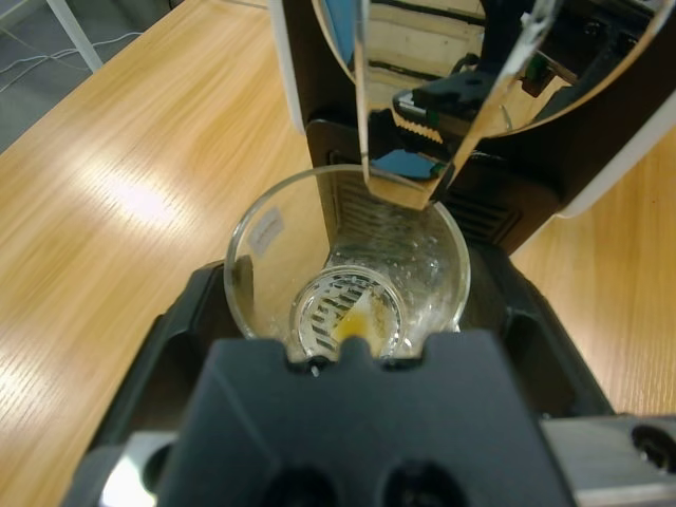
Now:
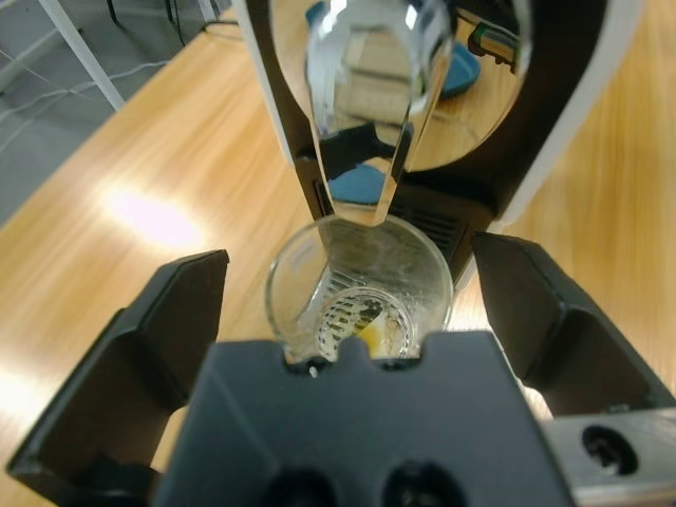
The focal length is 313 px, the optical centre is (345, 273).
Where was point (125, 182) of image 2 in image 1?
[98, 149]
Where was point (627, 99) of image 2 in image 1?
hidden
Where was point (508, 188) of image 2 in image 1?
[587, 170]
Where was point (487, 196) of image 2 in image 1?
[554, 181]
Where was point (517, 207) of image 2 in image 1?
[590, 195]
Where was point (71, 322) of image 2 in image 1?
[29, 307]
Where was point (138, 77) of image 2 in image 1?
[123, 45]
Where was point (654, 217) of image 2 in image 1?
out of view
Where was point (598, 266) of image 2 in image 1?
[620, 270]
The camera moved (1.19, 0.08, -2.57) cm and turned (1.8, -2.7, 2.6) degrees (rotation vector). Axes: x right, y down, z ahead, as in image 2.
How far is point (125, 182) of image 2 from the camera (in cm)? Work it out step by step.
In image 1: (98, 149)
Lens distortion: small
Without the rotation = (98, 149) rotated by (-1.8, 2.7, -2.6) degrees = (119, 175)
Parallax in y = 175 − 182 = -7 px, too small to triangulate
Estimated depth ≈ 30.5 cm
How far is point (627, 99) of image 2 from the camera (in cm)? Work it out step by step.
In image 1: hidden, so can't triangulate
Estimated depth ≈ 30.5 cm
